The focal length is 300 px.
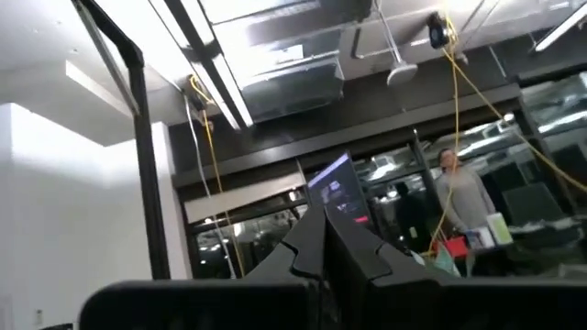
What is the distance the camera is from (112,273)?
3217 mm

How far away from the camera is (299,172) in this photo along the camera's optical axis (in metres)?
3.848

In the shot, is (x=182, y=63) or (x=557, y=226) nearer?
(x=557, y=226)

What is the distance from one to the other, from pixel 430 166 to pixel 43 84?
14.099 ft

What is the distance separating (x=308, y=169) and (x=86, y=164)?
2.664m

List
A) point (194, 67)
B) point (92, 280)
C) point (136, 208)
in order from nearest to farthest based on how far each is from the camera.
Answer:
1. point (194, 67)
2. point (92, 280)
3. point (136, 208)

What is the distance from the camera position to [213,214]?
3.820 meters

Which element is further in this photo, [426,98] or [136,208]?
[426,98]

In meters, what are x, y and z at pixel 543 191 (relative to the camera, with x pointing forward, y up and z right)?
(3.588, -0.313, 2.985)

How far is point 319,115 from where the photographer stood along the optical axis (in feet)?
13.242

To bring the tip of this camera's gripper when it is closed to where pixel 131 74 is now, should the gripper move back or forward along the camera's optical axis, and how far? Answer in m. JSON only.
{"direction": "forward", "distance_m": 0.804}

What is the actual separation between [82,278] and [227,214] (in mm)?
1608

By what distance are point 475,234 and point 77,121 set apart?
13.729 feet

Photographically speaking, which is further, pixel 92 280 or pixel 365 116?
pixel 365 116

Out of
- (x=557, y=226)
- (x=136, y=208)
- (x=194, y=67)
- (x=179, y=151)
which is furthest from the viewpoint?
(x=179, y=151)

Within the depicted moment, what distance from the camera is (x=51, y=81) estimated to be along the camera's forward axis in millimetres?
2736

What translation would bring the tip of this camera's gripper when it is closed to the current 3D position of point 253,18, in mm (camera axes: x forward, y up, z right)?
(2086, 1108, -345)

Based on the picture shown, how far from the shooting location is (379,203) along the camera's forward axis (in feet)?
12.446

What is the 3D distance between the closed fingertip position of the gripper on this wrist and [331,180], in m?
1.315

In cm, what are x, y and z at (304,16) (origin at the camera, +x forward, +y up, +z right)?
(228.7, 115.6, 4.1)

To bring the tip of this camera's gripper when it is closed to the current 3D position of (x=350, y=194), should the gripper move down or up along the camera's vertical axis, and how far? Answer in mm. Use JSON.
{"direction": "down", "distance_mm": 106}

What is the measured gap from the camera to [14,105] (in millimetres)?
2857

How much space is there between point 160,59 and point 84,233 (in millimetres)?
1986

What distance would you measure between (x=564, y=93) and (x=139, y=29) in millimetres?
5247

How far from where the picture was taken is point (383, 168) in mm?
3908

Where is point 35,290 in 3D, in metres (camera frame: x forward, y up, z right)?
(2.432, -1.030, -2.178)

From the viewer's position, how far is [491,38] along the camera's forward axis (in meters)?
3.985
